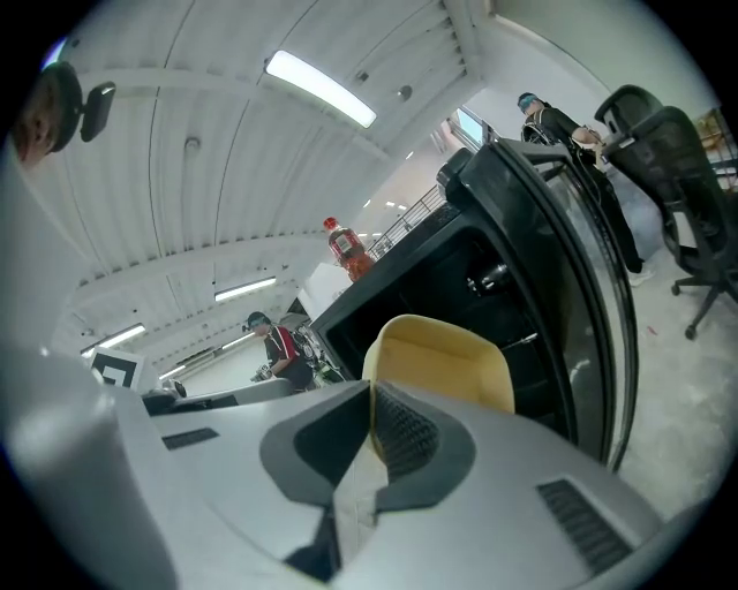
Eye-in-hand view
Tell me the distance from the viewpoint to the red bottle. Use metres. 0.33
